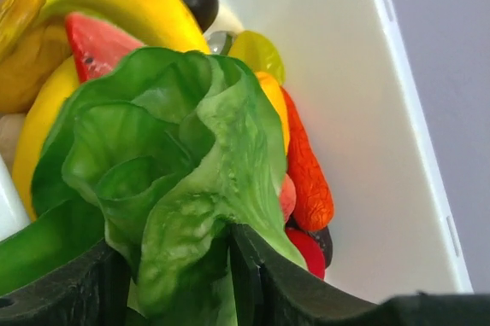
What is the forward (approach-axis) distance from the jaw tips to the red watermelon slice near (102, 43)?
11.2 cm
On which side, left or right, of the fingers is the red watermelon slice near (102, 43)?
Left
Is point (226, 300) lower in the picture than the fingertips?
Yes
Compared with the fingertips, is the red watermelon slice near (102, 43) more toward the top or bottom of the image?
Top
